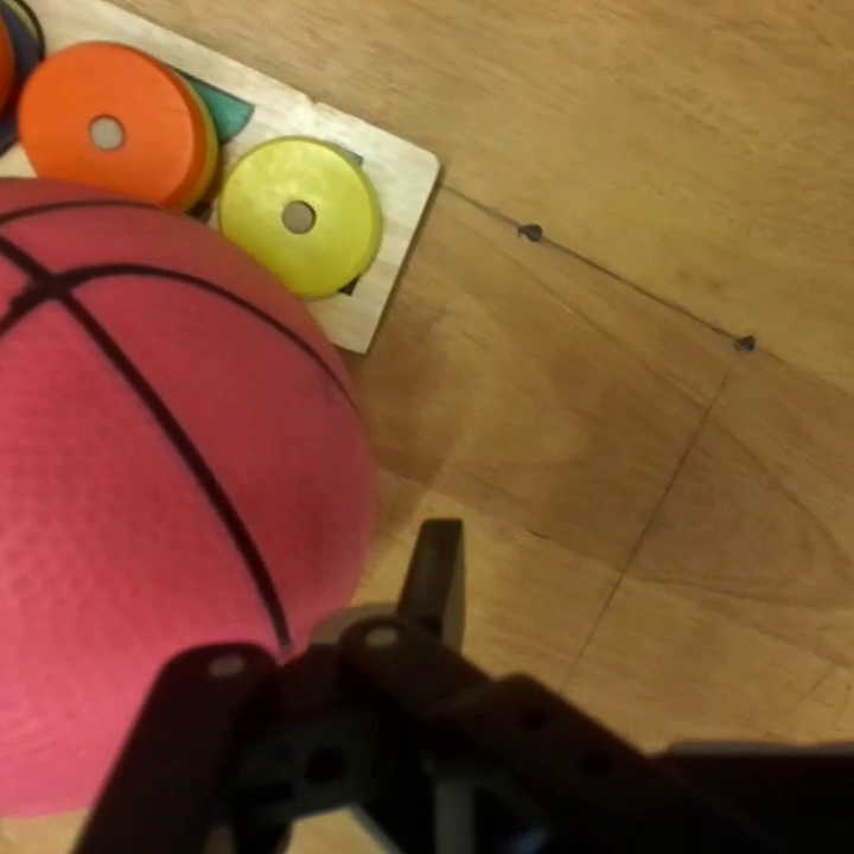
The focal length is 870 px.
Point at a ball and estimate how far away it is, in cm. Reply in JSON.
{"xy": [75, 466], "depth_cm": 12.2}
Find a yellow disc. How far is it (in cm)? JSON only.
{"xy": [301, 215], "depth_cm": 20.1}
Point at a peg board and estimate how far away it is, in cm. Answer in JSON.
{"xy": [402, 167], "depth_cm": 21.2}
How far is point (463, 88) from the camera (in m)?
0.22
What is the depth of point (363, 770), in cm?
11.5
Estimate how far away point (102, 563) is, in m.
0.12
